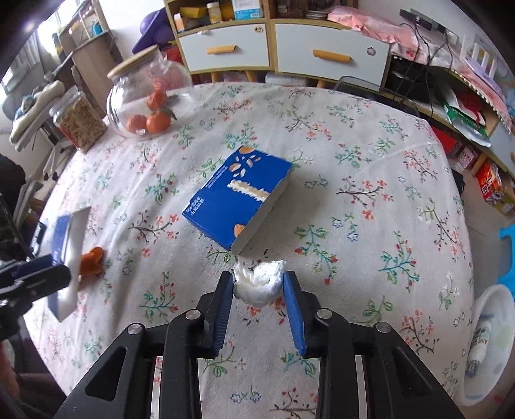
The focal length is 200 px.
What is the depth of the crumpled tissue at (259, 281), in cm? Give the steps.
Actual size ≈ 3.0 cm
Opposite edges: (259, 263), (261, 307)
Size in pixels = √((261 − 259)² + (307 − 263)²) = 44 px
Depth = focal length × actual size / size in pixels = 200 × 3.0 / 44 = 13.6 cm
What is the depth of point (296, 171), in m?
0.193
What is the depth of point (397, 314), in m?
0.125
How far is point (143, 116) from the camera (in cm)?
21.8
